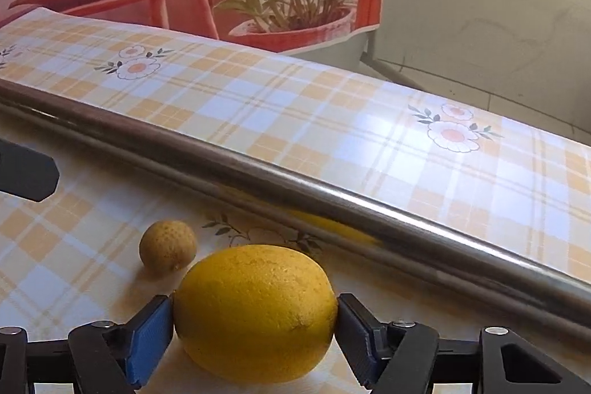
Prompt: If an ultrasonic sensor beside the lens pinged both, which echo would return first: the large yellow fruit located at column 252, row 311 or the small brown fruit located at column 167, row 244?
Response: the large yellow fruit

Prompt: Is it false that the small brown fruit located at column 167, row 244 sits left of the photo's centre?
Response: no

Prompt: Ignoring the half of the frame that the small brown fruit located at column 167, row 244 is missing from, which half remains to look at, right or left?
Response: left

